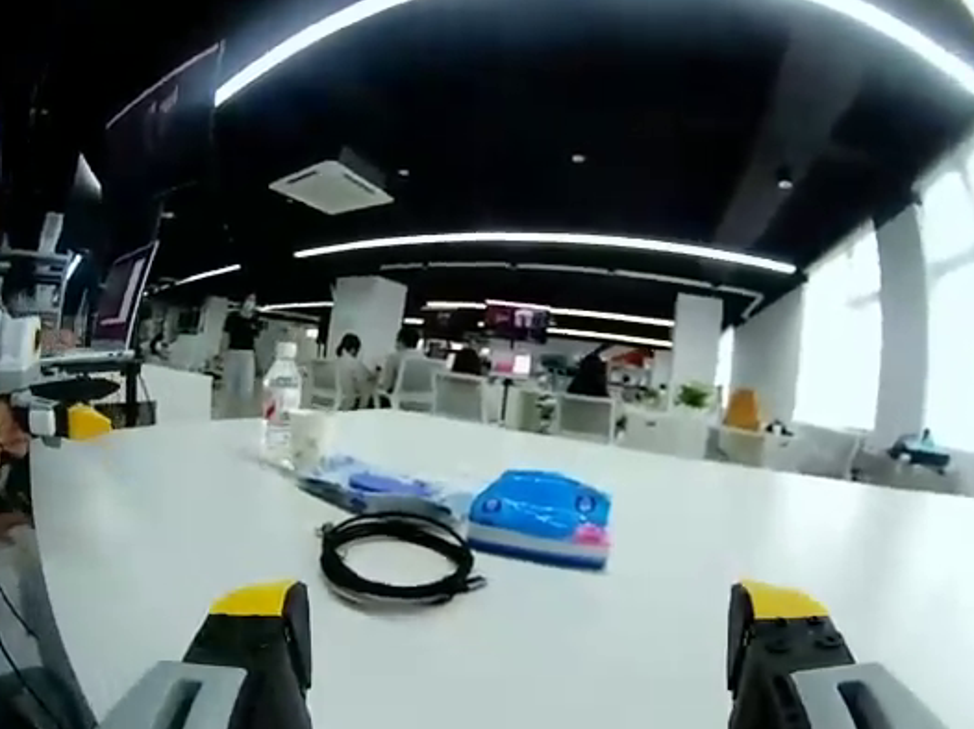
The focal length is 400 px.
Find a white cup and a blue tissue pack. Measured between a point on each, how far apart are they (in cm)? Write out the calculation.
White cup: pixel (310, 422), depth: about 47.2 cm
Blue tissue pack: pixel (536, 515), depth: about 35.1 cm
Gap across the image: about 29.9 cm
Depth gap = 47.2 - 35.1 = 12.1 cm
Straight-line distance = sqrt(gap across the image^2 + depth gap^2) = sqrt(29.9^2 + 12.1^2) = 32.3 cm
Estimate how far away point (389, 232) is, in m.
4.606
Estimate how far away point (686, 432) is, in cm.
330.8
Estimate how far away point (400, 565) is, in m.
0.301
